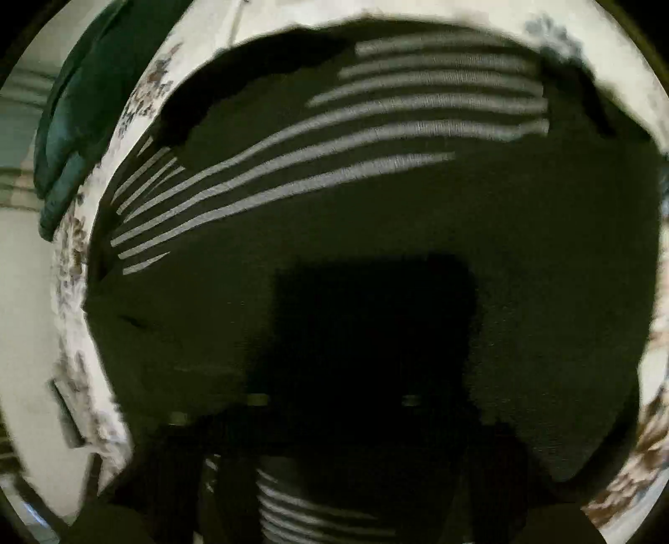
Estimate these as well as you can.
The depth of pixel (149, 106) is 24.0 cm.
